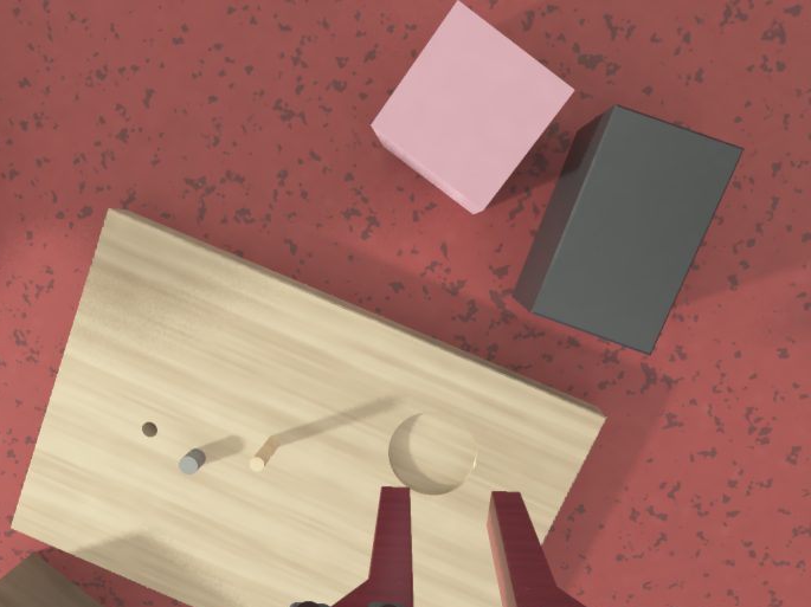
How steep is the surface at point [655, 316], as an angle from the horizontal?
0 degrees
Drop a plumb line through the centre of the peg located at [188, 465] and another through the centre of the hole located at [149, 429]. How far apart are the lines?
18 mm
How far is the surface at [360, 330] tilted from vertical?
90 degrees
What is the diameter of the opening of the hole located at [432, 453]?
28 mm
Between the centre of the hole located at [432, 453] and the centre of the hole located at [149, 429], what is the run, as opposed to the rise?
95 mm
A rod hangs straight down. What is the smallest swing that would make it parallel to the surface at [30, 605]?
0 degrees
